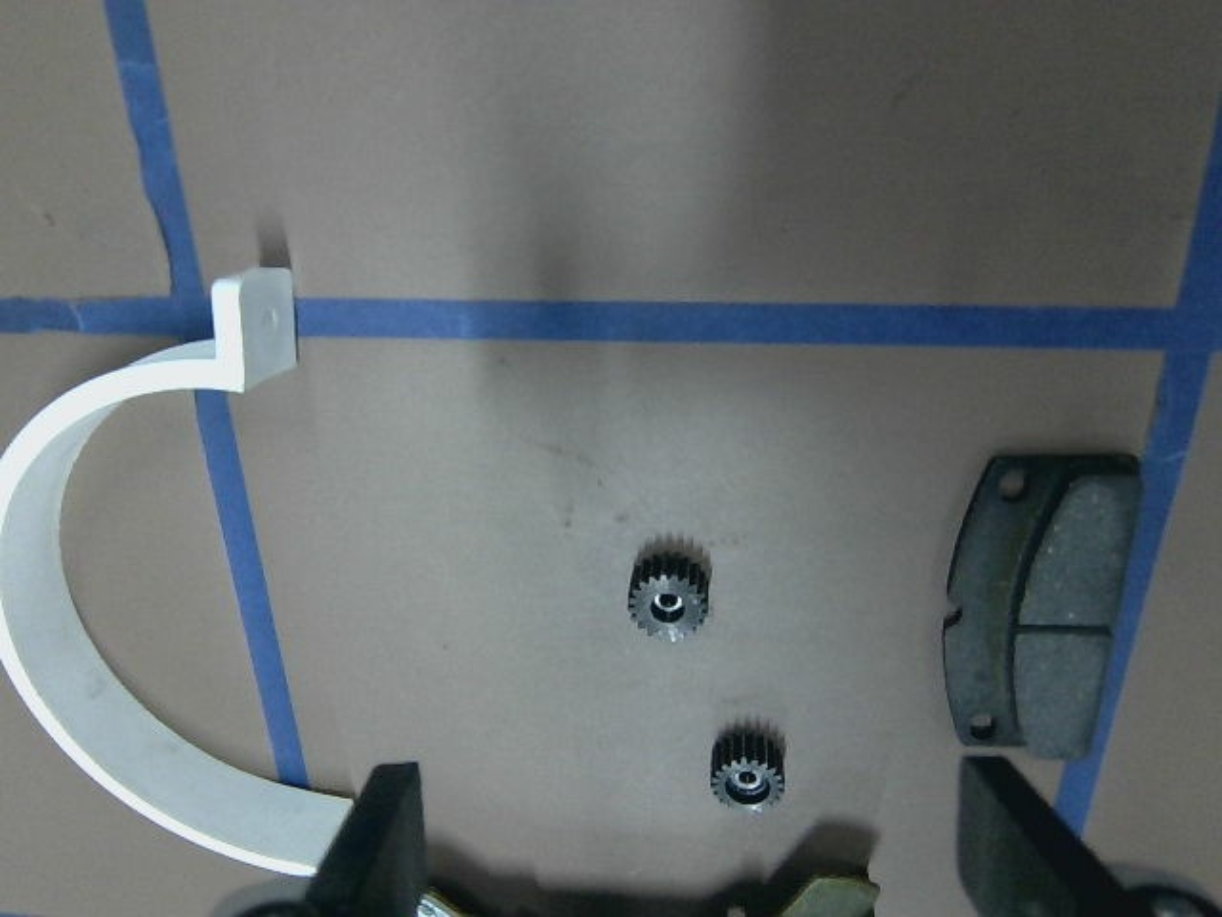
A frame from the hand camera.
To pick up the bearing gear at (749, 759), how wide is it across?
a: 6.9 cm
b: 2.1 cm
c: 3.8 cm
b
What's the z-distance of the bearing gear at (749, 759) from the camera?
a: 43.8 cm
b: 25.8 cm
c: 15.2 cm
d: 74.4 cm
b
